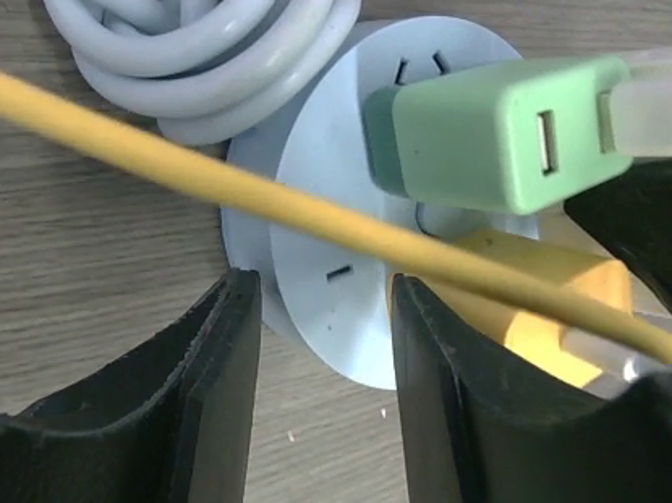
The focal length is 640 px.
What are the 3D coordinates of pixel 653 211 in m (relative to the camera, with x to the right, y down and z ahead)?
(0.071, -0.009, 0.141)

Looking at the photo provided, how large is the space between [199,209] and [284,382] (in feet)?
0.192

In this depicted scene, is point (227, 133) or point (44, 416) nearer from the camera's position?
point (44, 416)

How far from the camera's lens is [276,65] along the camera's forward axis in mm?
123

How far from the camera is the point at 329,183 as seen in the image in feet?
0.480

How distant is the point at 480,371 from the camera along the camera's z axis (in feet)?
0.290

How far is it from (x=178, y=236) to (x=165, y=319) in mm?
22

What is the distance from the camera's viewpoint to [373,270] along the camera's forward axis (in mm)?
161

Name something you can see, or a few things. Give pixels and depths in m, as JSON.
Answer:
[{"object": "yellow plug", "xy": [598, 280], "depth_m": 0.139}]

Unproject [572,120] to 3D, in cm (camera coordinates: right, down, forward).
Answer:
(4.5, -2.5, 11.8)

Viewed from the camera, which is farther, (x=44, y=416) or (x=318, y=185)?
(x=318, y=185)

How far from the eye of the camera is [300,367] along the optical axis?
0.190 meters

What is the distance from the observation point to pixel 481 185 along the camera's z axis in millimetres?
120

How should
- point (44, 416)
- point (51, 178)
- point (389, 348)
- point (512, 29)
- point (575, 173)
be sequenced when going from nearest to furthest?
1. point (44, 416)
2. point (575, 173)
3. point (51, 178)
4. point (389, 348)
5. point (512, 29)

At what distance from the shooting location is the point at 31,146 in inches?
5.47

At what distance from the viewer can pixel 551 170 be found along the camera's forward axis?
120mm

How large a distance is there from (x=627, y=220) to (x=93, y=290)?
127mm

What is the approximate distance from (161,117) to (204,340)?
52 millimetres
